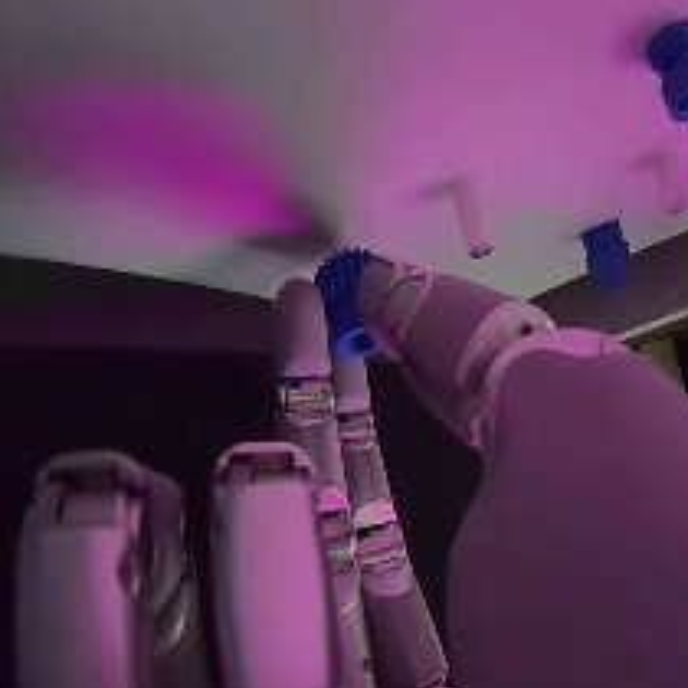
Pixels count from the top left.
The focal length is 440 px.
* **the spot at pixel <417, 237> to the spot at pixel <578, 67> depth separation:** 6.6 cm.
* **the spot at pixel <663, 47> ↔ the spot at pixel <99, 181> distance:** 12.8 cm.
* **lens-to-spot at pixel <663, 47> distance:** 8.0 cm.
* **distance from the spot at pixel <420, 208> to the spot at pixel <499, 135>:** 3.3 cm.
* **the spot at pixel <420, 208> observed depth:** 14.0 cm.
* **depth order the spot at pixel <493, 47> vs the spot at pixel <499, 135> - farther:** The spot at pixel <499, 135>.
